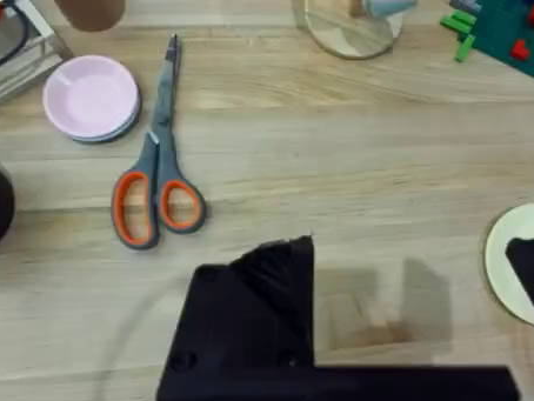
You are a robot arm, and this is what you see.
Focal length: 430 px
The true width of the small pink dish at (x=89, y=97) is 84 mm.
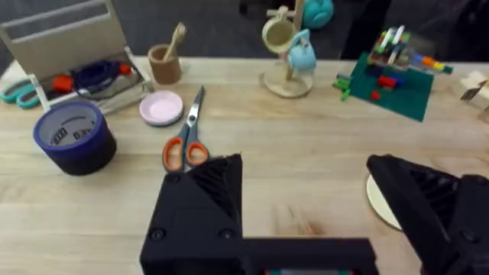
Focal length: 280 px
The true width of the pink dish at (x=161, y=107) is 81 mm.
